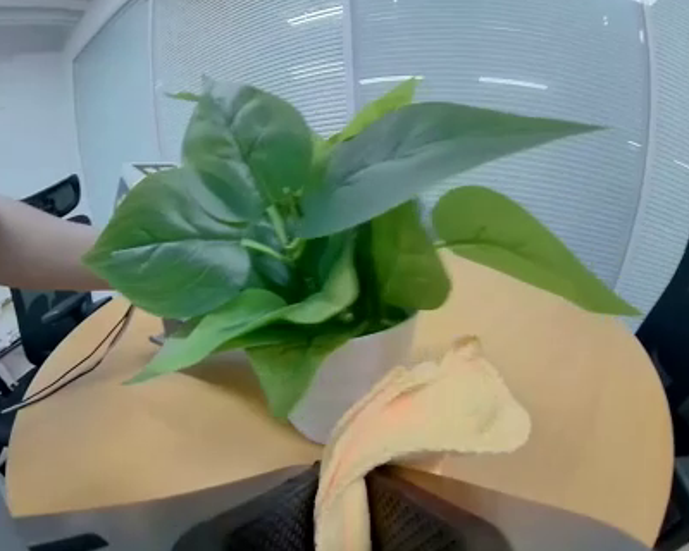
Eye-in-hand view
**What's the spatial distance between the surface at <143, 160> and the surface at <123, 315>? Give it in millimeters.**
1506mm

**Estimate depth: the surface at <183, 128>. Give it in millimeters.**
1220mm

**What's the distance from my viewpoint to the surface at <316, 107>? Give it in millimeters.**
1000mm

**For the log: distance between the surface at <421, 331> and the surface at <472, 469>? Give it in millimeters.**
186mm

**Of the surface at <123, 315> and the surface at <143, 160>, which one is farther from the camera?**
the surface at <143, 160>

